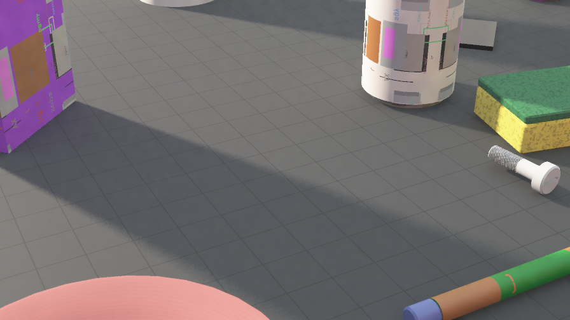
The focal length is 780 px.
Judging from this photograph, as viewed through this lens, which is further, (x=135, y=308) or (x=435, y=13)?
(x=435, y=13)

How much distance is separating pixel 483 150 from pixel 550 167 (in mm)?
62

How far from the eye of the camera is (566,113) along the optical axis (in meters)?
0.503

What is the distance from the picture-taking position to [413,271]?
405 millimetres

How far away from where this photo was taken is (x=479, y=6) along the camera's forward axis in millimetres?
766

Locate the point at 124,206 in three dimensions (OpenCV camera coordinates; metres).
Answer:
(-0.094, 0.027, 0.457)

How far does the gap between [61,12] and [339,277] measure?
283mm

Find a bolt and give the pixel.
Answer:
[535,173]

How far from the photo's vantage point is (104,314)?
0.360 m

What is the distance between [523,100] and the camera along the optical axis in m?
0.516

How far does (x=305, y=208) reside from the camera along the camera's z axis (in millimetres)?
456

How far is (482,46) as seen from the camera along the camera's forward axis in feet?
2.184

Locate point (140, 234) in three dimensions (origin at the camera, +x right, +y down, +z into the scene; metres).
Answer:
(-0.080, 0.041, 0.433)

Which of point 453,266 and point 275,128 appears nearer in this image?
point 453,266

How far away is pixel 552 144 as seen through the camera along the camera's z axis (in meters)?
0.513

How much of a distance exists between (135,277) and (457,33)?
0.300m

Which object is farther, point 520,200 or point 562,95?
point 562,95

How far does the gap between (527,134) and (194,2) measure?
383mm
